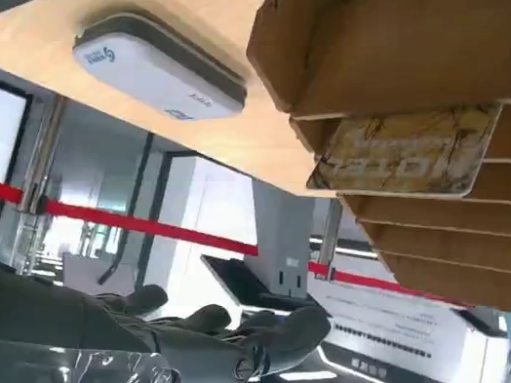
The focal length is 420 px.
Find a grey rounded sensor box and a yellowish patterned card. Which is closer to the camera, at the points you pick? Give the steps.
Grey rounded sensor box: at (158, 67), depth ≈ 29.7 cm
Yellowish patterned card: at (401, 153), depth ≈ 12.4 cm
Compare the depths: 12.4 < 29.7
Closer to the camera: yellowish patterned card
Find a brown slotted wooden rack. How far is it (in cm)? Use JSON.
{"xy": [480, 48], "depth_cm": 12.2}
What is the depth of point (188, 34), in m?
0.291
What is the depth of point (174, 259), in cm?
363.1
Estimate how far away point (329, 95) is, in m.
0.150
